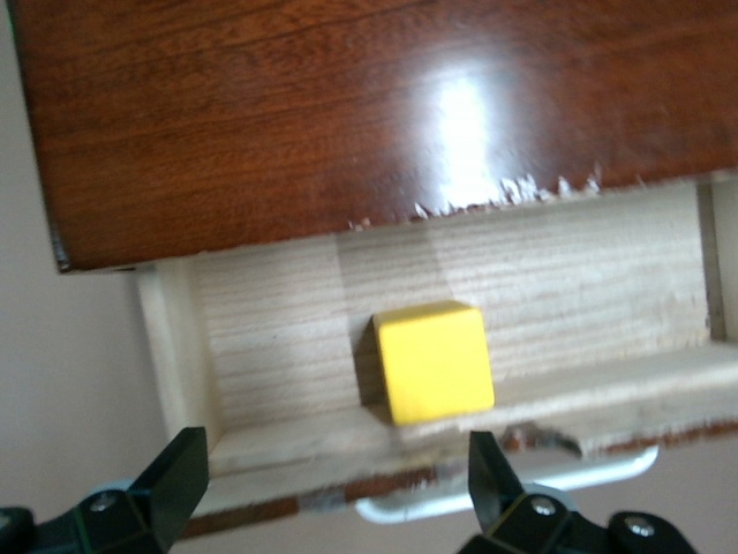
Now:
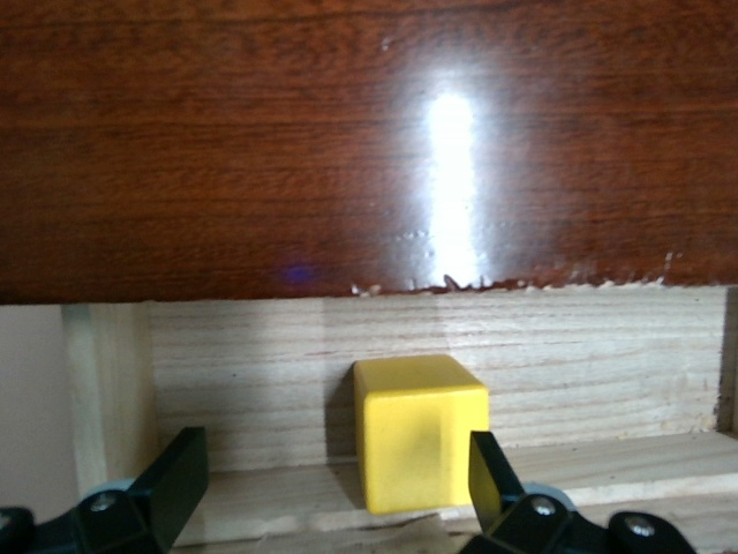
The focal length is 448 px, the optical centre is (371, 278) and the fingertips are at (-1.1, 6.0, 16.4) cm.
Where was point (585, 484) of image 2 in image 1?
[584, 392]
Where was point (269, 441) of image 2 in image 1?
[310, 390]
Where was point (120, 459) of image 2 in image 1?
[194, 401]
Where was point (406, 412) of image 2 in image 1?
[415, 336]
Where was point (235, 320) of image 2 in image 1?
[270, 290]
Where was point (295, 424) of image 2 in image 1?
[330, 373]
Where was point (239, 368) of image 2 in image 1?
[278, 330]
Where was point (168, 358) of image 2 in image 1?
[220, 328]
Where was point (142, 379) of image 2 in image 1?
[202, 344]
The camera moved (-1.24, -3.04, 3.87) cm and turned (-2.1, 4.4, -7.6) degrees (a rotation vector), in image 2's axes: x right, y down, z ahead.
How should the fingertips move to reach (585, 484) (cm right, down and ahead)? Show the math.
In image 1: (584, 392)
Lens distortion: small
Corrected for the turn = (584, 392) rotated by (2.1, -4.4, 7.6) degrees = (527, 395)
Parallax in y = 395 - 484 = -89 px
Pixels from centre = 395 - 278 = 117 px
Depth = (focal length * move down - pixels from centre * move ahead) / parallax = (448 * (-3.04) - 117 * 3.87) / (-89) = (-1361.92 - 452.79) / (-89) = -1814.71 / (-89) = 20.4 cm
Right of the camera = (x - centre x) * depth / focal length = (585 - 371) * 20.4 / 448 = 9.7 cm
Down from the camera = (y - centre y) * depth / focal length = (484 - 278) * 20.4 / 448 = 9.4 cm
From the fingertips = (right, down, depth) - fingertips = (9.7, 9.4, 20.4) - (-1.1, 6.0, 16.4) = (10.8, 3.4, 4.0) cm
Is that point where the fingertips would close? no
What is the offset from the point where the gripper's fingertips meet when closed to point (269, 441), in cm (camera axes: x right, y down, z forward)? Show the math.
In image 1: (310, 390)
Lens distortion: small
Corrected for the turn = (310, 390) rotated by (2.1, -4.4, 7.6) degrees = (262, 363)
Parallax in y = 363 - 441 = -78 px
Pixels from centre = 363 - 278 = 85 px
Depth = (focal length * move down - pixels from centre * move ahead) / parallax = (448 * (-3.04) - 85 * 3.87) / (-78) = (-1361.92 - 328.95) / (-78) = -1690.87 / (-78) = 21.7 cm
Right of the camera = (x - centre x) * depth / focal length = (269 - 371) * 21.7 / 448 = -4.9 cm
Down from the camera = (y - centre y) * depth / focal length = (441 - 278) * 21.7 / 448 = 7.9 cm
From the fingertips = (right, down, depth) - fingertips = (-4.9, 7.9, 21.7) - (-1.1, 6.0, 16.4) = (-3.8, 1.9, 5.3) cm
Is that point where the fingertips would close? no
